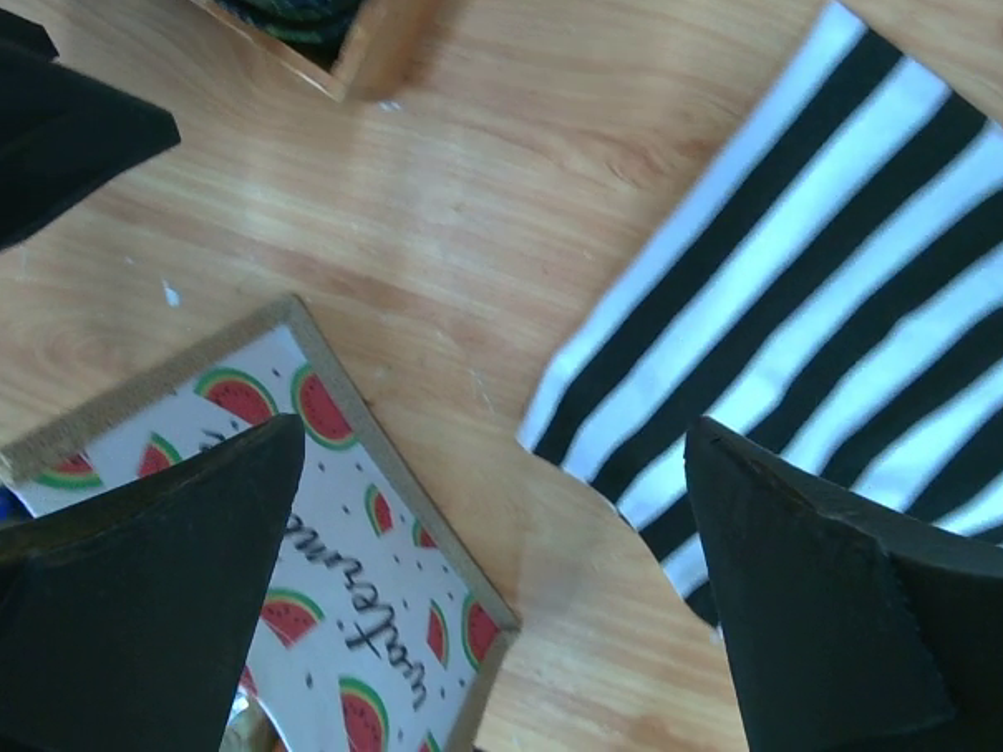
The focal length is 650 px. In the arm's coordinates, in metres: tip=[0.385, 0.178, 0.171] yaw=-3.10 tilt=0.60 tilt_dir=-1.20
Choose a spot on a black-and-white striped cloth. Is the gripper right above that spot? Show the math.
Black-and-white striped cloth: at (843, 297)
Spot straight below the gripper: (576, 294)
Gap right in the picture: about 0.109 m
Gap up in the picture: about 0.007 m
Picture right, in the arm's axes = (cos(yaw), sin(yaw)) = (cos(-3.10), sin(-3.10)) = (-0.999, -0.042)
Picture up, in the arm's axes = (-sin(yaw), cos(yaw)) = (0.042, -0.999)
Move = gap right * picture right + gap up * picture up = 0.109 * (-0.999, -0.042) + 0.007 * (0.042, -0.999) = (-0.109, -0.012) m
New position = tip + move = (0.385, 0.178) + (-0.109, -0.012) = (0.276, 0.166) m
Distance to move = sqrt((-0.109)^2 + (-0.012)^2) = 0.110 m
Lined up (within 0.02 m)? 0.110 >= 0.02, so no
